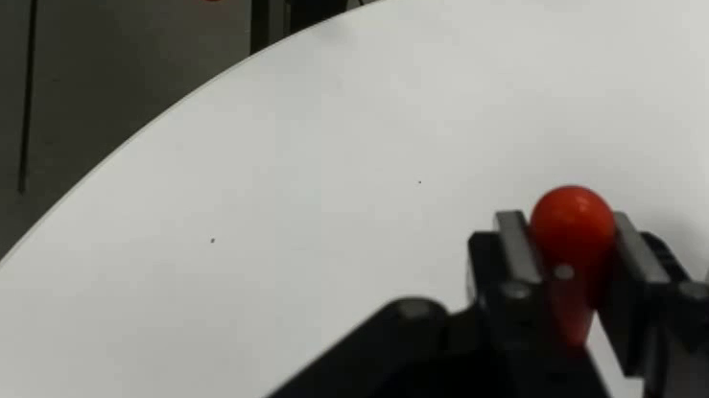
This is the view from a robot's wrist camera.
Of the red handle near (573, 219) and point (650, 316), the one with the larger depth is the red handle near (573, 219).
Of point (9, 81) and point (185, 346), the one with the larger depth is point (9, 81).
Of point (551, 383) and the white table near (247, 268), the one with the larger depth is the white table near (247, 268).
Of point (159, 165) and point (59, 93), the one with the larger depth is point (59, 93).
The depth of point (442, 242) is 37.1 cm.
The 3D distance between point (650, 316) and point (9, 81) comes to 121.6 cm.
